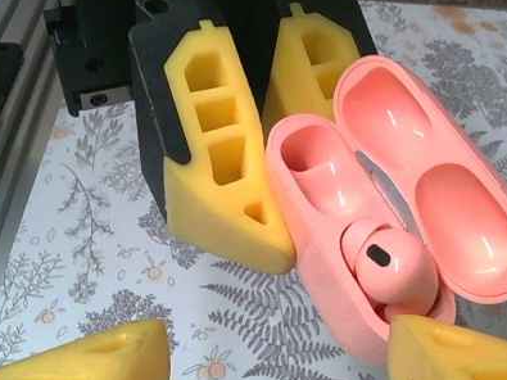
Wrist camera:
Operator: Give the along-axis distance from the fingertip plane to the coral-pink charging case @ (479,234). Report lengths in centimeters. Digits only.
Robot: 1.6
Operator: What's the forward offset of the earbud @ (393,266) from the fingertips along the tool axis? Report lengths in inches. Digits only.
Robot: 0.3
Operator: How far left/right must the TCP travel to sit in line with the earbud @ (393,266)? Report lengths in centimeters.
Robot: right 2.2
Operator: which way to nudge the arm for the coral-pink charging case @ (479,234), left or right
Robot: right
